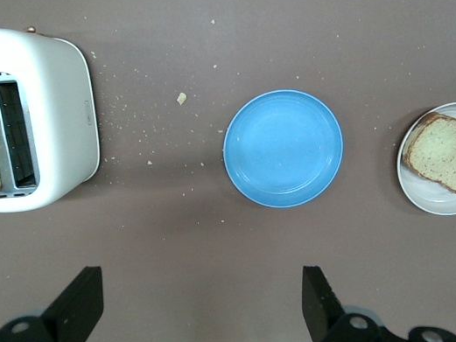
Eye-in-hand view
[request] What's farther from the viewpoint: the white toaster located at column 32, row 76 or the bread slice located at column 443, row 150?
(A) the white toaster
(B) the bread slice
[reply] B
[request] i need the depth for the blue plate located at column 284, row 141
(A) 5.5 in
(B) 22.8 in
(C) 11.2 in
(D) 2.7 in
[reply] B
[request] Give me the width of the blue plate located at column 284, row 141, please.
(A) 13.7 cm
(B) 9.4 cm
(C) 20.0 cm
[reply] C
